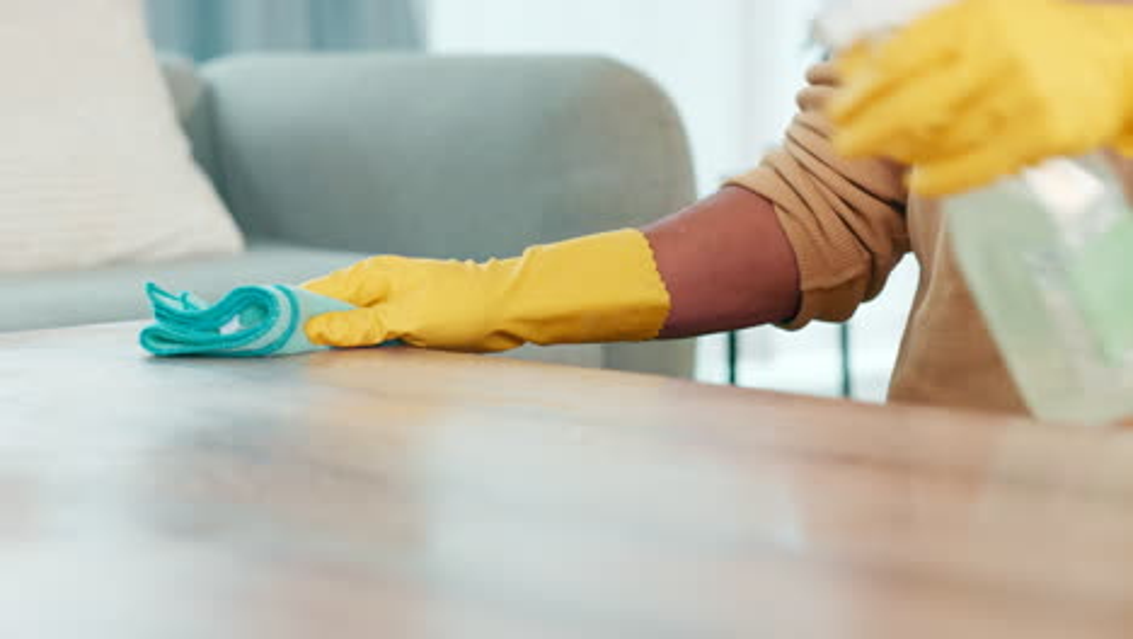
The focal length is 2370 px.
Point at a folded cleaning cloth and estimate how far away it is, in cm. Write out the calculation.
Pixel: (236, 323)
Opposite edges: (144, 330), (352, 308)
Size in the image = √((352 - 144)² + (330 - 308)²) = 209 px
True size ≈ 15.2 cm
Distance = focal length · true size / size in the image = 2370 · 15.2 / 209 = 172.4 cm
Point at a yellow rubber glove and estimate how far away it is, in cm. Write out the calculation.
Pixel: (502, 298)
Opposite edges: (308, 323), (662, 289)
Size in the image = √((662 - 308)² + (323 - 289)²) = 356 px
True size ≈ 27.7 cm
Distance = focal length · true size / size in the image = 2370 · 27.7 / 356 = 184.4 cm
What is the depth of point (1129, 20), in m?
1.321
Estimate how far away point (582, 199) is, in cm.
268.1
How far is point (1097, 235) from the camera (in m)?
1.333
